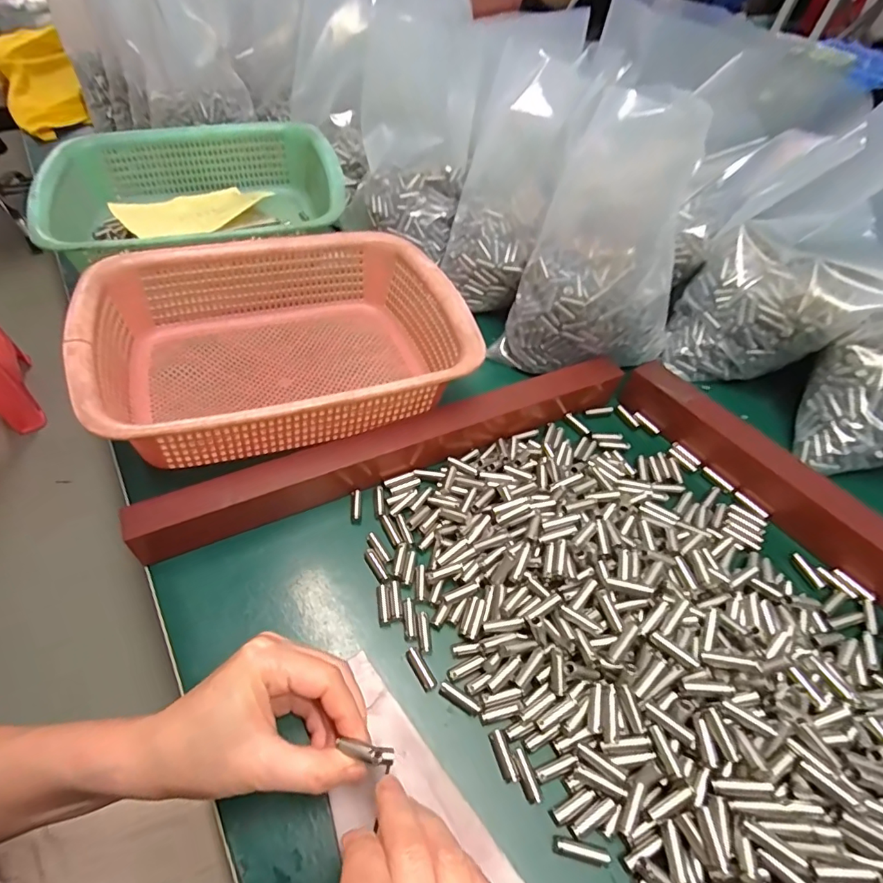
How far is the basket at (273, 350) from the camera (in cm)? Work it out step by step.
Edge pixels: (64, 369), (479, 328)
Physical span ≈ 35.2 cm
Span in pixels = √((479 - 64)² + (369 - 328)²) = 417 px
Focal length ≈ 490 px
Distance from the camera = focal length × physical span / span in pixels = 490 × 35.2 / 417 = 41.4 cm
